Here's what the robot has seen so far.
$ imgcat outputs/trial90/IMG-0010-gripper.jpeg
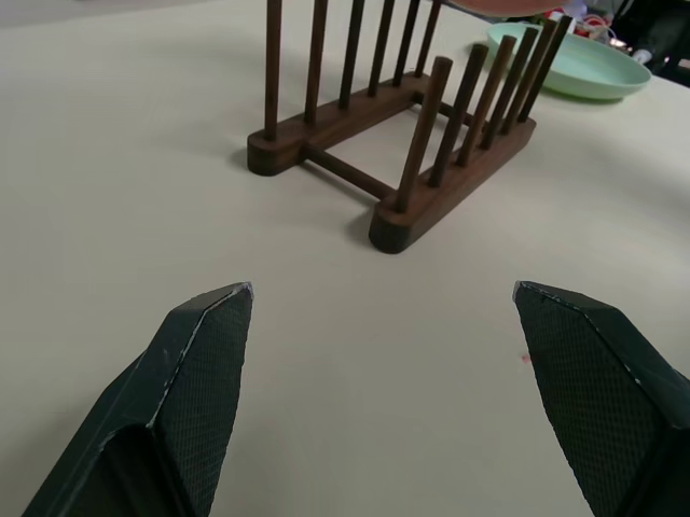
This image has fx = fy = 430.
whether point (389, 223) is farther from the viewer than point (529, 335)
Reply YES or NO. YES
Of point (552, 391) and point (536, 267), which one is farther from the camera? point (536, 267)
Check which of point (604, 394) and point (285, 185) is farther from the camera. point (285, 185)
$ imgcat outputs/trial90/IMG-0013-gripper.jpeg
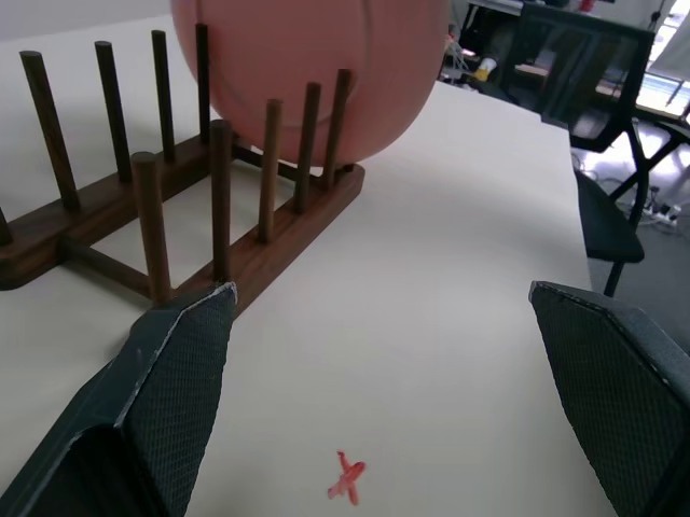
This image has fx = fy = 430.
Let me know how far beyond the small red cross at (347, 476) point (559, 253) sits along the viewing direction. 15.3 centimeters
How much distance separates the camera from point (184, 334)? 7.5 centimeters
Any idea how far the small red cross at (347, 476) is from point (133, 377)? 12.1 centimeters
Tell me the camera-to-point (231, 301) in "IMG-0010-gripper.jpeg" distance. 8.9 centimeters
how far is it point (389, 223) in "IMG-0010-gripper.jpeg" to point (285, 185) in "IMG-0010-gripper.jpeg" 7.5 centimeters
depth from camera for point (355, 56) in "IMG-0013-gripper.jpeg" 24.5 centimeters
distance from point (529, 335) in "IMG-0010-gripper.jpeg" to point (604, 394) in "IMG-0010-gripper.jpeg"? 2.9 centimeters
